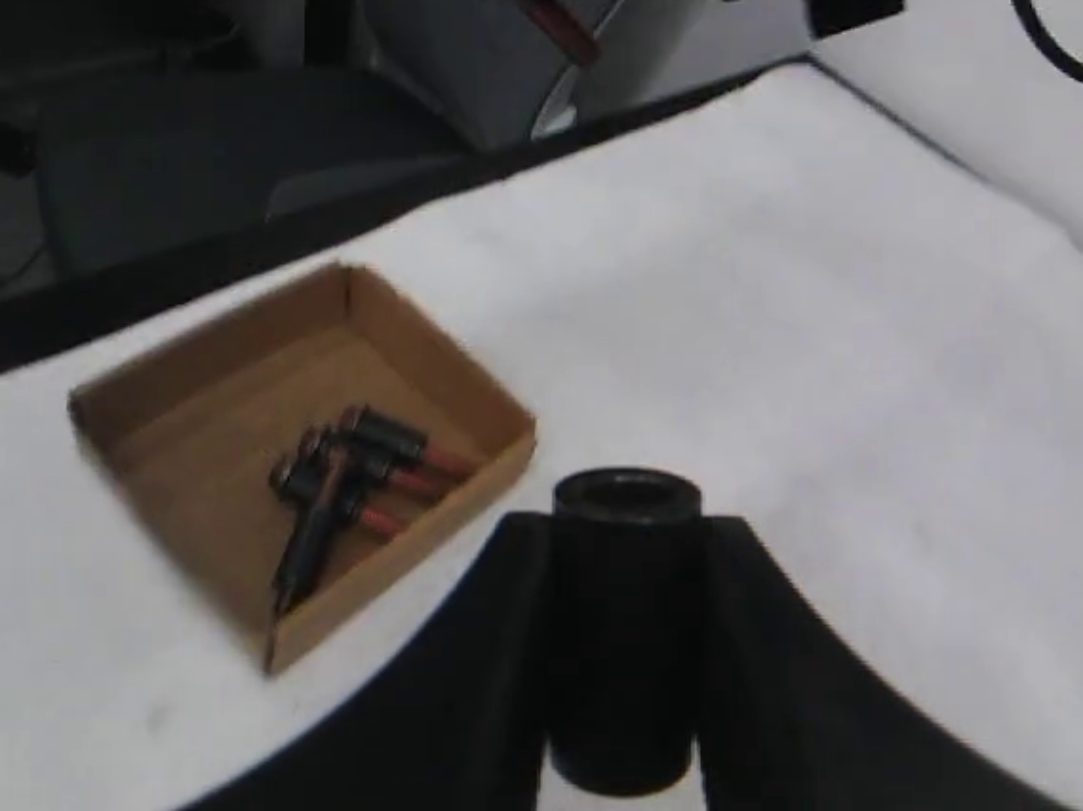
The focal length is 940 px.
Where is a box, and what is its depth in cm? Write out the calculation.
Pixel: (187, 425)
Endpoints: (164, 543), (434, 326)
Size in pixels = sqrt((434 - 164)^2 + (543 - 326)^2) = 346 px
Physical size ≈ 16.4 cm
Depth = focal length * physical size / size in pixels = 940 * 16.4 / 346 = 44.6 cm
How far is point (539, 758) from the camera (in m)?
0.106
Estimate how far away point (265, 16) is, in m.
1.573
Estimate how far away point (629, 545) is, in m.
0.102
